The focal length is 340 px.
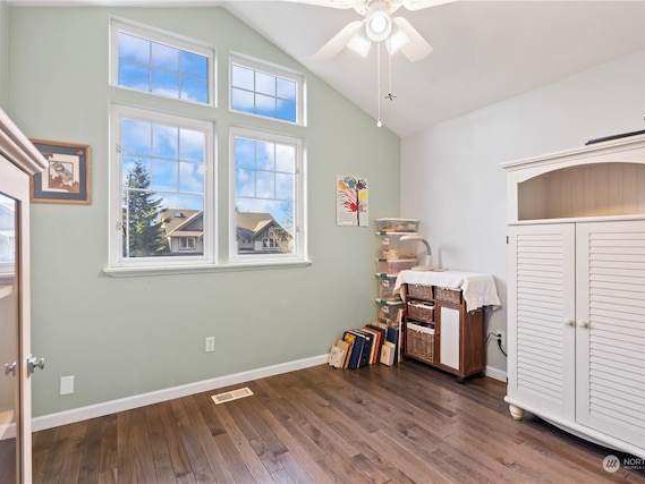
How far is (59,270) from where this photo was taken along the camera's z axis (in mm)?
2315

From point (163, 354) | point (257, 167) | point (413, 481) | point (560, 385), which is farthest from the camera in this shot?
point (257, 167)

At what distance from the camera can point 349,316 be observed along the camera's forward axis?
143 inches

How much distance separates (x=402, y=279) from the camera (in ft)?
11.4

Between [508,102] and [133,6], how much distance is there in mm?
3079

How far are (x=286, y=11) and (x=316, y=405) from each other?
122 inches

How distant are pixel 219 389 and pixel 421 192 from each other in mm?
2766

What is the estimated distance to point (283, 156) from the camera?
3.34 m

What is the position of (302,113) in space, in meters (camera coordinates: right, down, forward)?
(-0.20, -1.27, 3.42)

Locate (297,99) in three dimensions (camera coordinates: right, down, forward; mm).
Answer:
(-247, -1415, 3419)

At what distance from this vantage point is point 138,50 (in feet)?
8.77

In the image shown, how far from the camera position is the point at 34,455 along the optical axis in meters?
1.99

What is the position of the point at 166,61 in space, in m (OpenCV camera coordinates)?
(-1.26, -1.45, 2.78)

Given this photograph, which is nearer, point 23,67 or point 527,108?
point 23,67

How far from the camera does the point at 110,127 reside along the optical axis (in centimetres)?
251

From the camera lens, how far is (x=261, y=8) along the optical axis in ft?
9.23

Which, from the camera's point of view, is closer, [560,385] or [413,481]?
[413,481]

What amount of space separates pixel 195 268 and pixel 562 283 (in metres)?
2.59

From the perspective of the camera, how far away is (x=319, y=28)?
9.21ft

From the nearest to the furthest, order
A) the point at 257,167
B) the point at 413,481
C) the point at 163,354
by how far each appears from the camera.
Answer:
1. the point at 413,481
2. the point at 163,354
3. the point at 257,167

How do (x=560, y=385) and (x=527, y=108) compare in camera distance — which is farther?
(x=527, y=108)

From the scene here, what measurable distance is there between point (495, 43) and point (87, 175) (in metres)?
3.02

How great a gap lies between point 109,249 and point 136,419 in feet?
3.96
